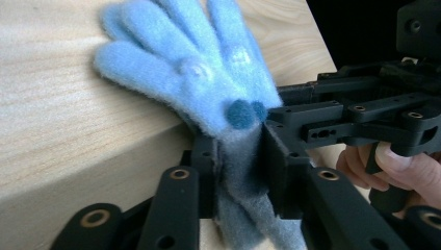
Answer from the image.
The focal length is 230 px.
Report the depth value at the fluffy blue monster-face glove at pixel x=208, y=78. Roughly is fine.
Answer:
102 millimetres
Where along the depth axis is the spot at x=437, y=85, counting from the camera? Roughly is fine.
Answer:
126 millimetres
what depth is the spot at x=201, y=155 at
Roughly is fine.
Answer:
74 millimetres
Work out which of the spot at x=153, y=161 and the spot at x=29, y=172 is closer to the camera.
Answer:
the spot at x=29, y=172
